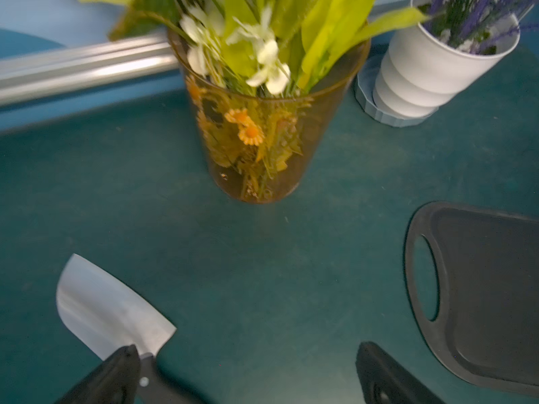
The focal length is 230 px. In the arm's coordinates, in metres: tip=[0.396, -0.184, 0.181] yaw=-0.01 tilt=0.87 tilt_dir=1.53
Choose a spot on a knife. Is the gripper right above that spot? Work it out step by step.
Knife: pixel (108, 308)
Where the gripper would land: (244, 329)
Offset right in the picture ≈ -0.151 m
Offset up in the picture ≈ 0.020 m
Picture right, in the arm's axes = (cos(yaw), sin(yaw)) = (cos(-0.01), sin(-0.01)) = (1.000, -0.010)
Picture up, in the arm's axes = (-sin(yaw), cos(yaw)) = (0.010, 1.000)
Move = offset right × picture right + offset up × picture up = -0.151 × (1.000, -0.010) + 0.020 × (0.010, 1.000) = (-0.151, 0.022) m
Target = tip + move = (0.396, -0.184) + (-0.151, 0.022) = (0.245, -0.162) m
Distance to move = √((-0.151)² + 0.022²) = 0.153 m
Lined up (within 0.02 m)? 0.153 ≥ 0.02, so no
